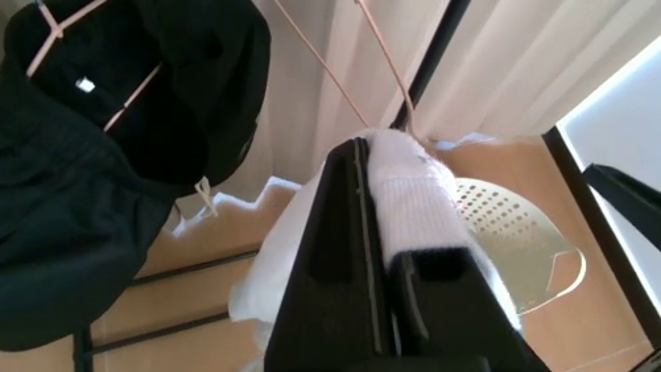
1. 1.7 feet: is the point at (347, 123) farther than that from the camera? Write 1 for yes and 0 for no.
1
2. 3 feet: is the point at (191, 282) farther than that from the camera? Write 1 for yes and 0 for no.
1
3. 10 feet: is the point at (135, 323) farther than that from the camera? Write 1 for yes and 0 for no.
0
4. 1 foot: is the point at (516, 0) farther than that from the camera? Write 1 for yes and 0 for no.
1
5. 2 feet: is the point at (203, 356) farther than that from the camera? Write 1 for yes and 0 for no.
1
